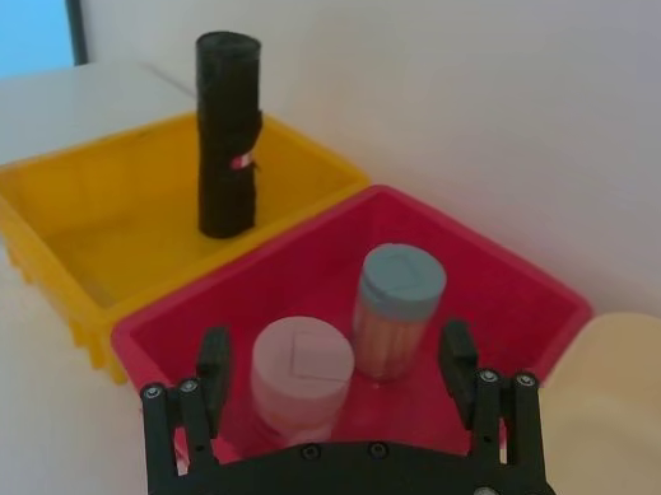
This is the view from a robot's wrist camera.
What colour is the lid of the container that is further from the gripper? Greyish blue
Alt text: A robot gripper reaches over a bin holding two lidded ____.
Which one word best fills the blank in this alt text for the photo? Containers
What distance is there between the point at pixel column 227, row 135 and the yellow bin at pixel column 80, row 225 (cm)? 16.4 cm
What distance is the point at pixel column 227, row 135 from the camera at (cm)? 35.7 cm
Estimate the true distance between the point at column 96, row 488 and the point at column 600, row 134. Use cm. 38.6 cm
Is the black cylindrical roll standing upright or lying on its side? Standing upright
